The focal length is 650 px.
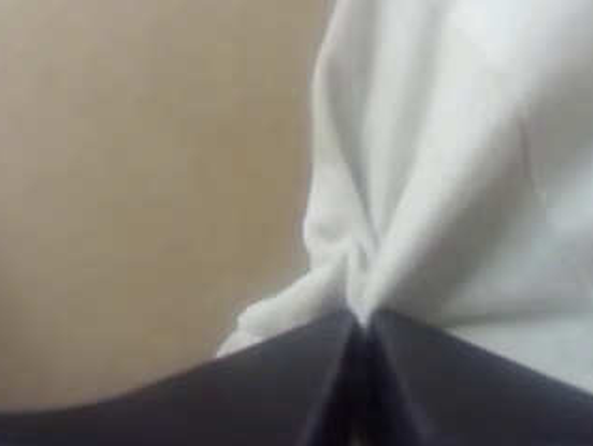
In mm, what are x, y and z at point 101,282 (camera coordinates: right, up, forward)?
(-54, -17, 174)

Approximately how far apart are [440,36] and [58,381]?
147 millimetres

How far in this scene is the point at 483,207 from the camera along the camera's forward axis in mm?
122

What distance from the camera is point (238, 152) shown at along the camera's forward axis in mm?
159

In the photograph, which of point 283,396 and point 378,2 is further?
point 378,2

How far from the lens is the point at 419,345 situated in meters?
0.084

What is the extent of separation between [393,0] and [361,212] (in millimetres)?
45

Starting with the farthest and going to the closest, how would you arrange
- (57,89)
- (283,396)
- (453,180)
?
(57,89)
(453,180)
(283,396)

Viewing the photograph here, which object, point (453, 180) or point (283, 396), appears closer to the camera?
point (283, 396)

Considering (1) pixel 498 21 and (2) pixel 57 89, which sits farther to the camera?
(2) pixel 57 89

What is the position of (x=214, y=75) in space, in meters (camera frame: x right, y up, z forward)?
(-0.021, 0.036, 0.157)

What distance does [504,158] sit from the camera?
0.121 meters

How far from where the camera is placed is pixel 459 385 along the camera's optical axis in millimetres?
67

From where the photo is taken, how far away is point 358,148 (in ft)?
0.412

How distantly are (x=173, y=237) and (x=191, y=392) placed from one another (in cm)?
10.2

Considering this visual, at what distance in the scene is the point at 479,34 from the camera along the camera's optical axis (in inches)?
4.87

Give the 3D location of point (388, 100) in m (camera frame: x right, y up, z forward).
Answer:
(0.018, 0.024, 0.126)

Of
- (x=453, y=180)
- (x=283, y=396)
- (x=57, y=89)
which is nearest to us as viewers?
(x=283, y=396)

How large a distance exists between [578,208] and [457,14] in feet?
0.158

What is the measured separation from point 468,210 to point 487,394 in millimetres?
62

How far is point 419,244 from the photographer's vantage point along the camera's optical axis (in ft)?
0.392

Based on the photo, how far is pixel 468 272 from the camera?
4.91 inches

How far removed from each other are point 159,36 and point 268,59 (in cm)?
3.0
